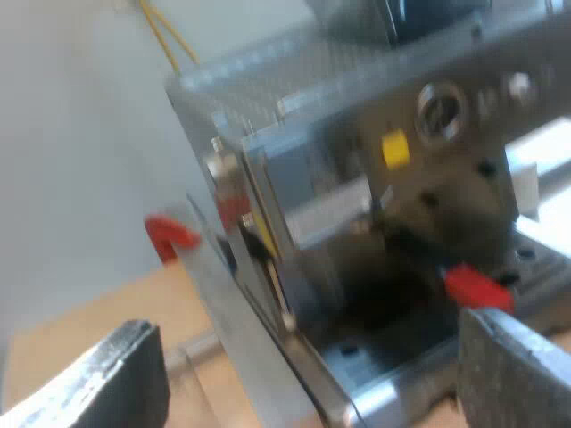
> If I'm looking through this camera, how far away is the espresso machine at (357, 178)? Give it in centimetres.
The depth is 39.6 cm.
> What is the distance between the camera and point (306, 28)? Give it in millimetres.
It's roughly 606 mm from the lens.
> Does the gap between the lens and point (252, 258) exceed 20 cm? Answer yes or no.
Yes.
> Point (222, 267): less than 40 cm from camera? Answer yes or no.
No.
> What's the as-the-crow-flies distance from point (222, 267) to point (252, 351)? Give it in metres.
Roughly 0.182 m in a straight line.
